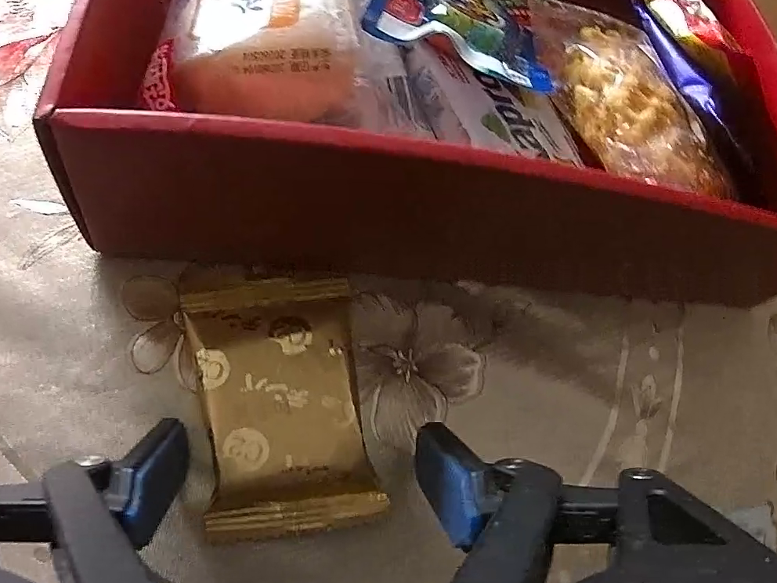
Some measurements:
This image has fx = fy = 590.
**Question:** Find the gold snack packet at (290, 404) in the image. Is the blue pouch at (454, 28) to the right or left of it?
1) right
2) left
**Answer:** 1

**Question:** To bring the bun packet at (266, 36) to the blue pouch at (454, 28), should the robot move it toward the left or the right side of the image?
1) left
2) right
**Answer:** 2

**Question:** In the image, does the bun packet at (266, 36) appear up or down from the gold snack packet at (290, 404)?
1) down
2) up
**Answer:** 2

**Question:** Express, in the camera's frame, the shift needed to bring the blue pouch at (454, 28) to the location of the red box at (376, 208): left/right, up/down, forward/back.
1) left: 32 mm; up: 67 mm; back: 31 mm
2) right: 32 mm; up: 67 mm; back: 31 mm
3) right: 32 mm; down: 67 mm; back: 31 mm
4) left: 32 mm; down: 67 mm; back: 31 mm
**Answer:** 4

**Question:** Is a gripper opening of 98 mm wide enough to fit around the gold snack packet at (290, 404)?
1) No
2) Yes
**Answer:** 2

